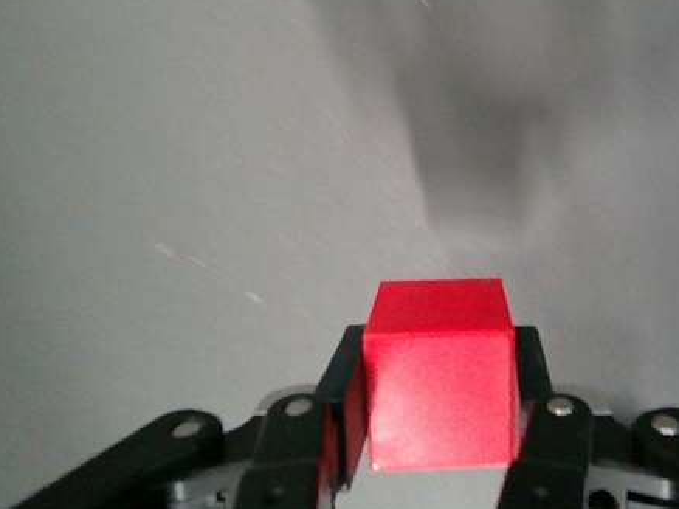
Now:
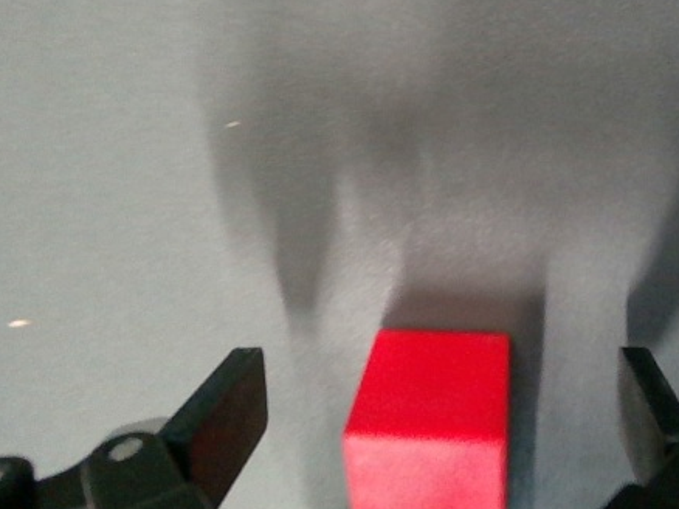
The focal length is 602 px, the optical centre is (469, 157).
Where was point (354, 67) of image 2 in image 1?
[531, 243]
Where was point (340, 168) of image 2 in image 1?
[527, 302]
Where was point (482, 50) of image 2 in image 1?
[610, 221]
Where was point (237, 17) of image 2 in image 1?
[457, 227]
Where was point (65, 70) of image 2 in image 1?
[348, 274]
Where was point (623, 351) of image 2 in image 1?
on the gripper
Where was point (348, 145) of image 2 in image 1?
[531, 288]
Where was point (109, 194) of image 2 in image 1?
hidden
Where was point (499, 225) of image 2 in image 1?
[632, 319]
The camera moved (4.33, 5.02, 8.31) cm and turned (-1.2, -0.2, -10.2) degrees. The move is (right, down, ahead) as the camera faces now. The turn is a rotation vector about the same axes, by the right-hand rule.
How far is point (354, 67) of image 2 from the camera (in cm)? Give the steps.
Same point in image 1: (531, 243)
Lens distortion: small
Without the rotation = (531, 243) rotated by (1.2, 0.2, 10.2) degrees = (518, 240)
Shift in y = 240 - 67 = 173 px
Pixels from centre = 240 - 157 = 83 px
Depth = (focal length × move down - pixels from centre × move ahead) / shift = (602 × 5.02 - 83 × 8.31) / 173 = (3022.04 - 689.73) / 173 = 2332.31 / 173 = 13.5 cm
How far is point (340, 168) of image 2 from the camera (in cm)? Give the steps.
Same point in image 1: (527, 302)
Lens distortion: small
Without the rotation = (527, 302) rotated by (1.2, 0.2, 10.2) degrees = (503, 297)
Shift in x = 503 - 340 = 163 px
Pixels from centre = 503 - 469 = 34 px
Depth = (focal length × move right - pixels from centre × move ahead) / shift = (602 × 4.33 - 34 × 8.31) / 163 = (2606.66 - 282.54) / 163 = 2324.12 / 163 = 14.3 cm
